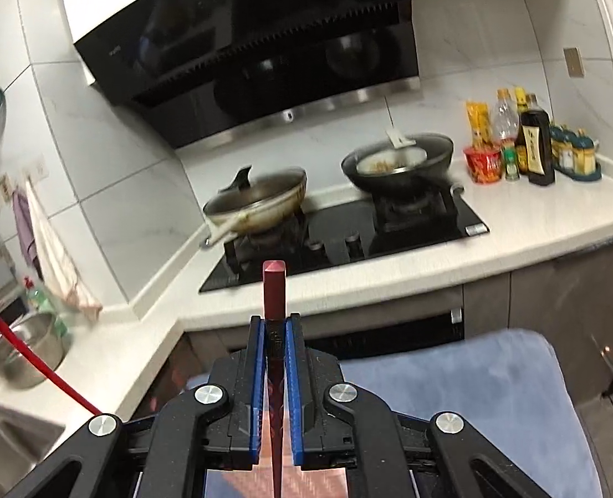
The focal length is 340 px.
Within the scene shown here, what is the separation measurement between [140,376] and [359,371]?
1.449 feet

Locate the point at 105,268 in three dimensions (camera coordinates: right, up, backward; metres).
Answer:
(-0.518, -0.054, -0.781)

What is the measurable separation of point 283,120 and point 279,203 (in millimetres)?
356

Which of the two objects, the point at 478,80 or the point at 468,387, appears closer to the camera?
the point at 468,387

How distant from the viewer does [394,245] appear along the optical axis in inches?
31.66

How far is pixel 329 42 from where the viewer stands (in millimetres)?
853

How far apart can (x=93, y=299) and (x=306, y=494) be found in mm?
787

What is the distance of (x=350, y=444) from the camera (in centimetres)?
6.7

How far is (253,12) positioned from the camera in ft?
2.228

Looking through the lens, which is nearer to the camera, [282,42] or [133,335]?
[133,335]

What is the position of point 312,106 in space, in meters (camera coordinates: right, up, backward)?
(0.026, 0.457, -1.038)

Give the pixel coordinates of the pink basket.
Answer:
(308, 491)

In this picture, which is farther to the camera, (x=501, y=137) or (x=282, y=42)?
(x=501, y=137)

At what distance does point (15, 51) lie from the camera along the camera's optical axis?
0.529 m

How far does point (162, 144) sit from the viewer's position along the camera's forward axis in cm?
112.2

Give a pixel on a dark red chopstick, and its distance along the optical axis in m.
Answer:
(275, 286), 0.106 m

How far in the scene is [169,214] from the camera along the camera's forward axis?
1100mm

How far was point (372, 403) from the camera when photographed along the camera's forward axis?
75 mm

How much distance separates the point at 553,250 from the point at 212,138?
108.6 centimetres
